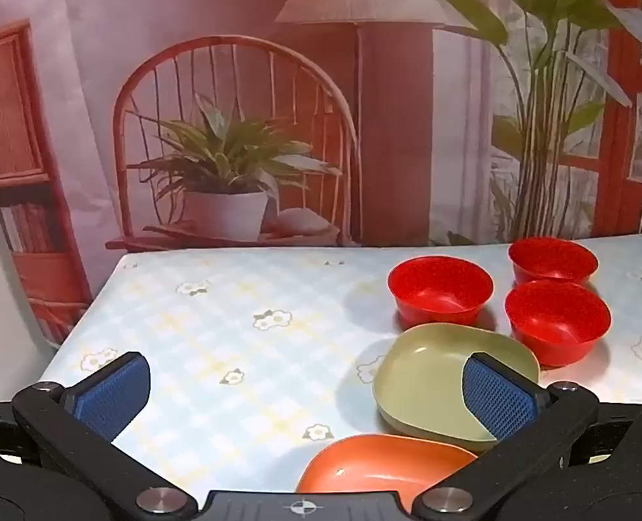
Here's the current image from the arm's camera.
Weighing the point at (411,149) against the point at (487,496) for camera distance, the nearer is the point at (487,496).
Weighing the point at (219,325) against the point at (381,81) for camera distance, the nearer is the point at (219,325).
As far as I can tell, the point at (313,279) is 609 mm from the camera.
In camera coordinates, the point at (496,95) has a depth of 627 mm.
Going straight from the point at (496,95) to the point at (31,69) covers 728 mm.
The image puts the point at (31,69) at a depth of 654 mm.
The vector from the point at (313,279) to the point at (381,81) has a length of 288 mm.
